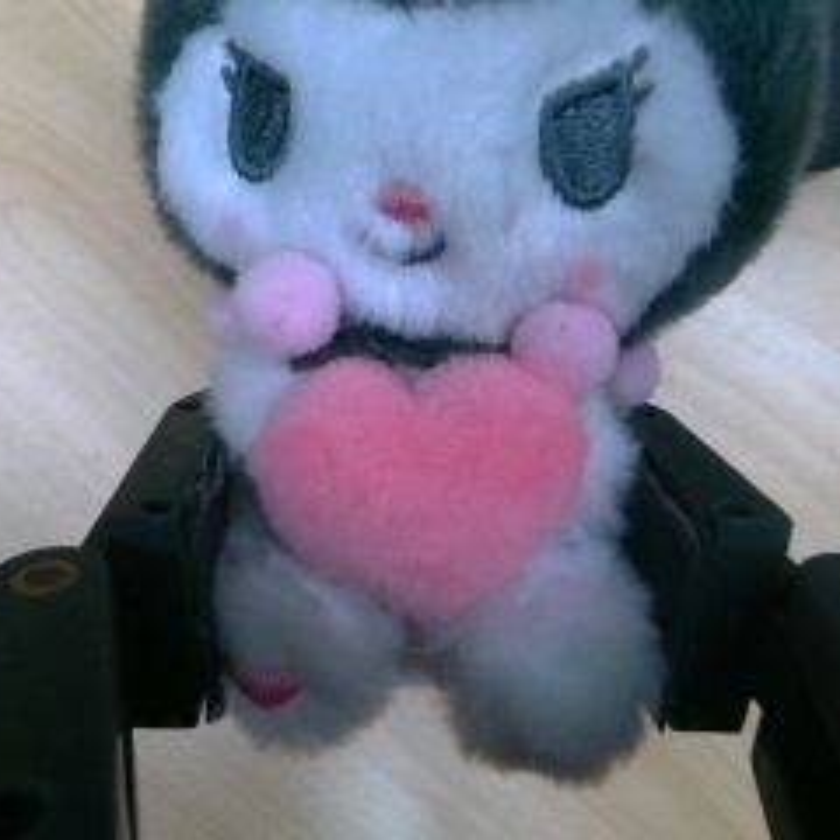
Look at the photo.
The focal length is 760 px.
what depth is the plush toy at
Use cm.
6 centimetres
Does the pink heart measure less than 5 centimetres from side to side? True or false?
true
How far does the camera sit from the pink heart? Use cm.
6 centimetres
